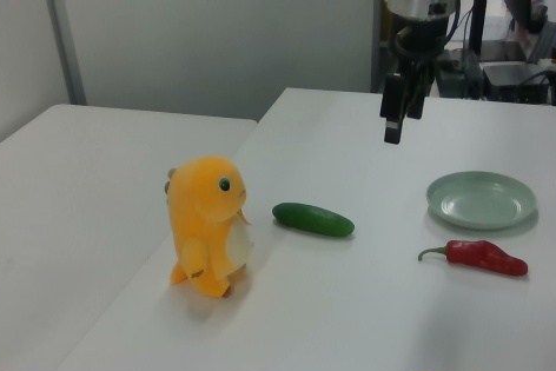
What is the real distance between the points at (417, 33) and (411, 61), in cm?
3.8
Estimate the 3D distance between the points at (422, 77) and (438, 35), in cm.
6.0
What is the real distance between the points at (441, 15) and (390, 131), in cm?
16.2
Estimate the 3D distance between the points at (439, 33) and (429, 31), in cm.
1.9
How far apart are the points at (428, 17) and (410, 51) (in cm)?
5.0
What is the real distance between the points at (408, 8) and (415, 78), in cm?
10.0
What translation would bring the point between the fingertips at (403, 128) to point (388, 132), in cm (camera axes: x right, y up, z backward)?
-3.2, -1.5, 4.8
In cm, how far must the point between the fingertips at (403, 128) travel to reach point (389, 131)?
6.0
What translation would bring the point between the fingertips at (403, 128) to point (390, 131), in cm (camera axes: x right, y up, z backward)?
-2.9, -1.4, 5.1
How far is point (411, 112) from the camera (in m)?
1.073
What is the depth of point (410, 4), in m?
0.901
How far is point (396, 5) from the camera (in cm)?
91.7
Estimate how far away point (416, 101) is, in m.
1.060
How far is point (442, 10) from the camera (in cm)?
89.2
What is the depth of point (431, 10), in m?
0.899
